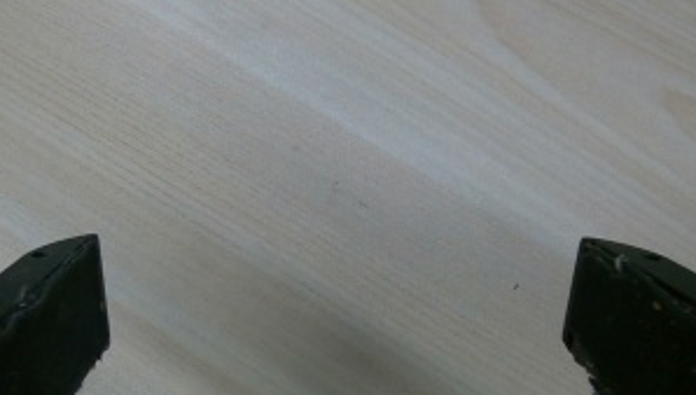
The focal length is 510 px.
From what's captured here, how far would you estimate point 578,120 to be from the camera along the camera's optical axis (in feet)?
0.567

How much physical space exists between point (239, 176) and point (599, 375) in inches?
4.18

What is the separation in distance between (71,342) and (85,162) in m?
0.088

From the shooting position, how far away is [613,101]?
0.176 meters

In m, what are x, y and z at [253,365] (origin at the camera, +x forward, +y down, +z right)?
(0.141, 0.048, -0.027)

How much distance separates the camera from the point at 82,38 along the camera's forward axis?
0.515 feet

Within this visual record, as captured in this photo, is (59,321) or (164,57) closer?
(59,321)

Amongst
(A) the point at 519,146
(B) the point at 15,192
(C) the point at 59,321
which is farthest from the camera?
(A) the point at 519,146

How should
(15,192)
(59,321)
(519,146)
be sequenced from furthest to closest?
(519,146), (15,192), (59,321)

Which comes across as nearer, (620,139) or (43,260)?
(43,260)

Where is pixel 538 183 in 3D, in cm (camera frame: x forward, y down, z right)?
(16.6, -0.4, 5.8)

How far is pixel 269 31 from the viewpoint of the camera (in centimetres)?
16.6

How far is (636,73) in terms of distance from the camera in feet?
0.589

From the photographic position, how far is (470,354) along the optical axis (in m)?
0.150

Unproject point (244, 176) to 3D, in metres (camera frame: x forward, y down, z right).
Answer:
(0.154, -0.006, -0.032)

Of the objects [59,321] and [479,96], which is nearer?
[59,321]

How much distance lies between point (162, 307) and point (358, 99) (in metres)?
0.088

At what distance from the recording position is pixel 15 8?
15.6 cm

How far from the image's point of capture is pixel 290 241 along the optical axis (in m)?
0.151

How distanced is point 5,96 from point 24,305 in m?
0.115

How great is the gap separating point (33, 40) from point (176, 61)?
47 millimetres

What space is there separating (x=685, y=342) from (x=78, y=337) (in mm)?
88

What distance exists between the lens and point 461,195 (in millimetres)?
162
